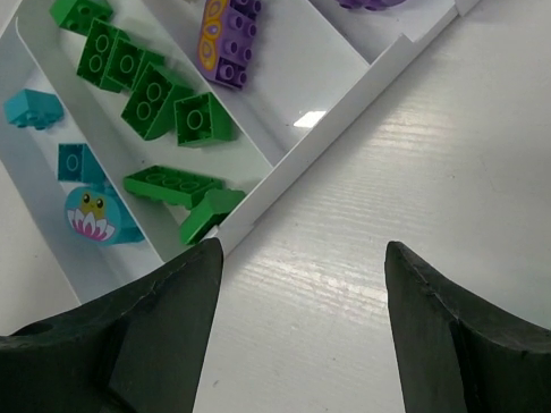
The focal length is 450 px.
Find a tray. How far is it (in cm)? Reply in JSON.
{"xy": [327, 59], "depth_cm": 28.2}
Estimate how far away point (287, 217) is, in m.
0.300
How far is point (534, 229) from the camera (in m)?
0.236
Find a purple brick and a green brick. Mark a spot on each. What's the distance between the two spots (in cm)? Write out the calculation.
Purple brick: at (229, 28), depth ≈ 28.0 cm
Green brick: at (77, 5), depth ≈ 33.9 cm
Offset in the image plane ≈ 13.5 cm
Depth offset = 33.9 - 28.0 = 5.9 cm
Total distance = √(offset in the image plane² + depth offset²) = √(13.5² + 5.9²) = 14.7 cm
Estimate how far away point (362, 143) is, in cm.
27.6
